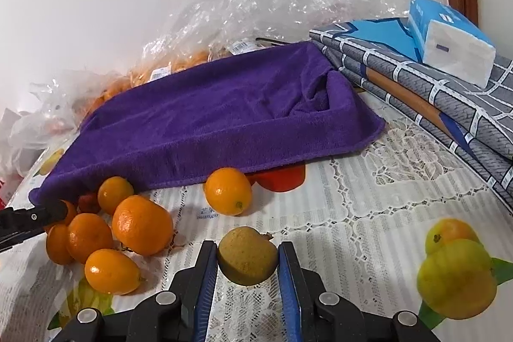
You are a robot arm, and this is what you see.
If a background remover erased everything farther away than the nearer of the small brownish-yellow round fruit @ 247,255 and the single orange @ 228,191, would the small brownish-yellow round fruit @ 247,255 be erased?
no
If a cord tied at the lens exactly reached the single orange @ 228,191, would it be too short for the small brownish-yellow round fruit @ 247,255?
no
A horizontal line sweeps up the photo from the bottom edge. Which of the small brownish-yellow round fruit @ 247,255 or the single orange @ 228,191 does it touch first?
the small brownish-yellow round fruit
